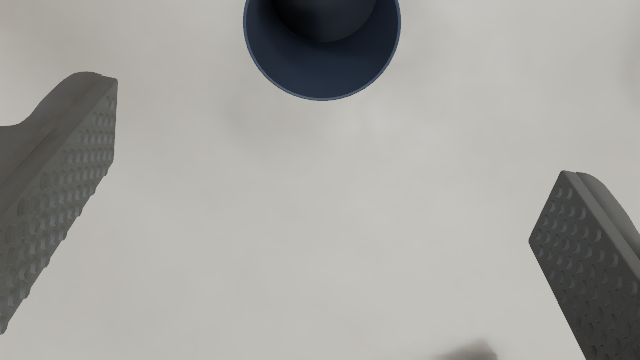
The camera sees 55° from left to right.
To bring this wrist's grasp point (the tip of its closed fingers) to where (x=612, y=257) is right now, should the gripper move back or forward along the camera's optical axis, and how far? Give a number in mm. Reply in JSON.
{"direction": "back", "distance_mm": 28}

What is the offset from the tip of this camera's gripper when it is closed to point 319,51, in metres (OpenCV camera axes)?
(-0.005, -0.099, 0.338)

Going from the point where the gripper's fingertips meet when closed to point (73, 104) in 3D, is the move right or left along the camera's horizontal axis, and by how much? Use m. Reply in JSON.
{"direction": "left", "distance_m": 0.053}

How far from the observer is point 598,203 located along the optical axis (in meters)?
0.134

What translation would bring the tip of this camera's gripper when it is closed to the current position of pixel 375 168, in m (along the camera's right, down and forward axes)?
(0.048, -0.007, 0.425)

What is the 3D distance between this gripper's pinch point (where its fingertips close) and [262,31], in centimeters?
30.9

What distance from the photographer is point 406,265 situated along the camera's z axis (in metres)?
0.626

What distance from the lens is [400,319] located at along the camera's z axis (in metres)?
0.663

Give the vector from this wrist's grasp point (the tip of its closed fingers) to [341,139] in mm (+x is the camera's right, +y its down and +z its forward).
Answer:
(16, -34, 410)

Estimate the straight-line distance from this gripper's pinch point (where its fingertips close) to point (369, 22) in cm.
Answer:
35.9

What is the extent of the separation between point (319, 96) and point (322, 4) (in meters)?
0.114

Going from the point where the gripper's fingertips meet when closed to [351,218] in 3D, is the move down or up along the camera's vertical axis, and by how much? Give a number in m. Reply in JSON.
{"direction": "down", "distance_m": 0.041}

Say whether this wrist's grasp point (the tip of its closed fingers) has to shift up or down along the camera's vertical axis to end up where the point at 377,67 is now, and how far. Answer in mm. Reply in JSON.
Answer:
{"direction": "up", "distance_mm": 72}

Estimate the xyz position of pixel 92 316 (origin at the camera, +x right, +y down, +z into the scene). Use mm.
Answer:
(-249, 149, 666)

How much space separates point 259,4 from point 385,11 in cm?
9.1

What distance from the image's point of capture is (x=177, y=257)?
625 millimetres

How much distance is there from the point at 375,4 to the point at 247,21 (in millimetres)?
137

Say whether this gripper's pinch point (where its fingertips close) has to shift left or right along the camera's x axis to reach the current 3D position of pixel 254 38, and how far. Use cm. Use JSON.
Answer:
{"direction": "left", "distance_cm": 4.8}

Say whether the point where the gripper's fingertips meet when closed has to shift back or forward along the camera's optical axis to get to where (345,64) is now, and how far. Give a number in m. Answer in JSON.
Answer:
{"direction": "forward", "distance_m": 0.305}

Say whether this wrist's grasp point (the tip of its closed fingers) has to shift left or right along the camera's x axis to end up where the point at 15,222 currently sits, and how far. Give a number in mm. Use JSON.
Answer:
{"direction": "left", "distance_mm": 51}
